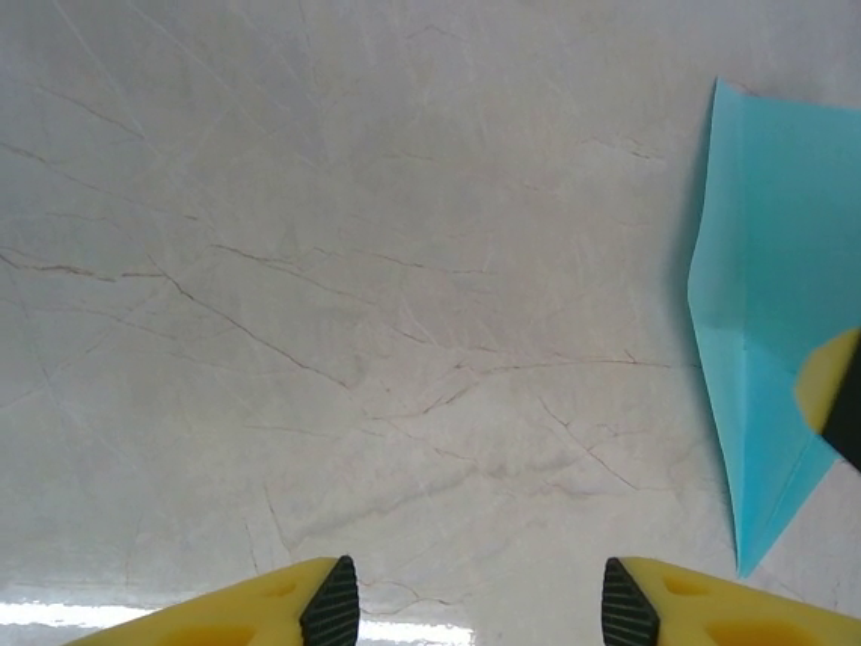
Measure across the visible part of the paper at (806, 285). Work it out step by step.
Physical size ~ 21.4 cm
Endpoints: (755, 565), (839, 110)
Size in pixels = sqrt((839 - 755)**2 + (565 - 110)**2) = 463 px
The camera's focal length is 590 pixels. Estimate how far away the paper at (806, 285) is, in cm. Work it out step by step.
Depth = focal length * physical size / size in pixels = 590 * 21.4 / 463 = 27.3 cm
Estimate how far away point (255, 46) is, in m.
0.17
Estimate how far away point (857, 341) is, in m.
0.18
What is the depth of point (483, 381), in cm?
20.5
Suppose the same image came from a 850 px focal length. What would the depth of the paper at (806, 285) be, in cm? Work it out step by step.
Depth = focal length * physical size / size in pixels = 850 * 21.4 / 463 = 39.3 cm
